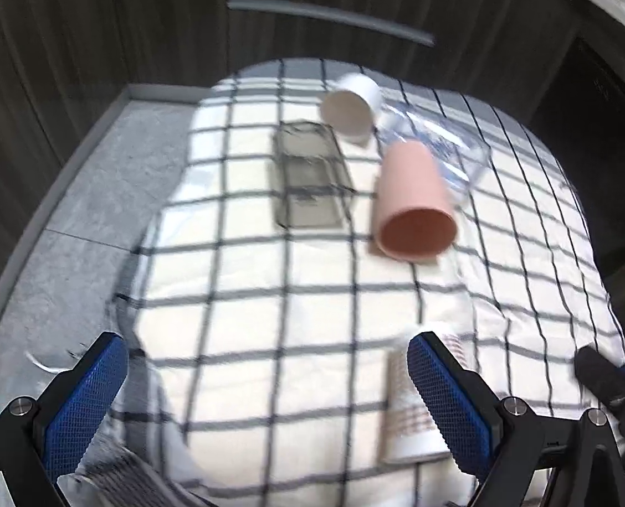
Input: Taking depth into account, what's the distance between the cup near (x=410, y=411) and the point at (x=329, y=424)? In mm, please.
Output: 60 mm.
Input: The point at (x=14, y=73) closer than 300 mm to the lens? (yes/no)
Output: No.
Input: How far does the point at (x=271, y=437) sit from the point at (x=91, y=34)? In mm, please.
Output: 1086 mm.
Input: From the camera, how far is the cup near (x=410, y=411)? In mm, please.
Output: 217 mm.
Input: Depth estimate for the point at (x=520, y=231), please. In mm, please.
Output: 372 mm.
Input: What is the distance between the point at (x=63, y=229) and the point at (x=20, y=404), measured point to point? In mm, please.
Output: 981 mm.
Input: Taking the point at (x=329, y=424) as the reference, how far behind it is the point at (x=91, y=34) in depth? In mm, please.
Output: 450 mm.
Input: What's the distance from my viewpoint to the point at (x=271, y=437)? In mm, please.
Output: 220 mm.
